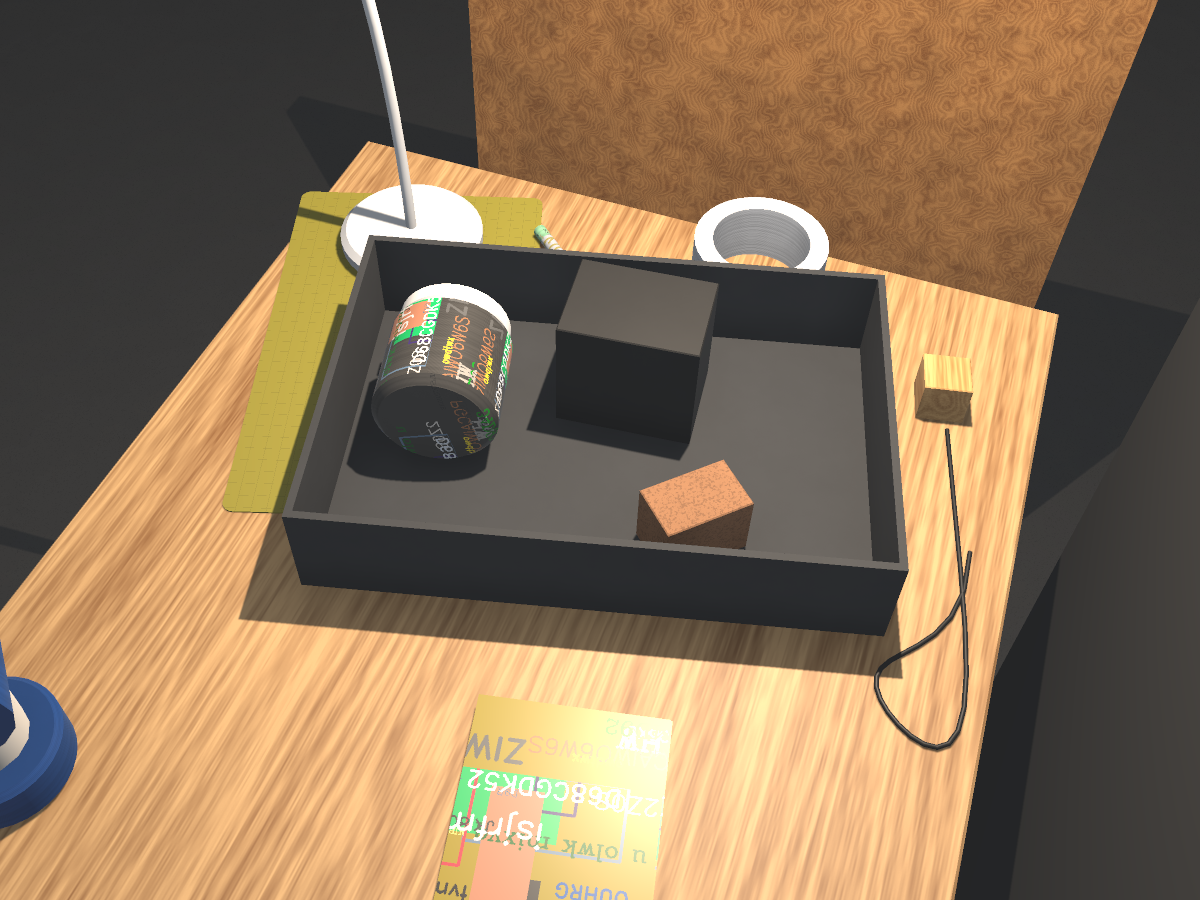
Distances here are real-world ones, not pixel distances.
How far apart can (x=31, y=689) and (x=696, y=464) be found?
0.449m

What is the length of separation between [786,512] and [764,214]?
271mm

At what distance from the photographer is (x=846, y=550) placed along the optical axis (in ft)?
2.781

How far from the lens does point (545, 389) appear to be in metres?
0.934

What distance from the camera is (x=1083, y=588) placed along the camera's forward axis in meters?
1.077

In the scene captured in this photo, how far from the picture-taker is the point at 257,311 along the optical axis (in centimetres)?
98.4

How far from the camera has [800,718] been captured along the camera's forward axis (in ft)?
2.533

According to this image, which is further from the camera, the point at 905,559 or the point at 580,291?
the point at 580,291

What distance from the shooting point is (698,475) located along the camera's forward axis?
82.3 cm

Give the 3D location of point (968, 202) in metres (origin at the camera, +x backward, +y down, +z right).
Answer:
(-1.251, -0.246, 0.367)

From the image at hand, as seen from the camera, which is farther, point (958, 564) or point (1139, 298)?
point (1139, 298)

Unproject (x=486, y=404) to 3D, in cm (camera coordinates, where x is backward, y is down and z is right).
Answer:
(-83.9, -3.0, -7.6)

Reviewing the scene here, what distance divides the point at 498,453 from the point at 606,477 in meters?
0.079

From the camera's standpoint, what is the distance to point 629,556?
0.765 meters

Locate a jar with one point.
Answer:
(444, 372)

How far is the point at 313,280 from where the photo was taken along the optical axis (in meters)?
1.006

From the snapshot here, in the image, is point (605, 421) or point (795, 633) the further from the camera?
point (605, 421)

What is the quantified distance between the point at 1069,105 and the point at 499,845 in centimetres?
84.0

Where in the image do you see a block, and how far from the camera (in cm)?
(943, 388), 90.3 cm
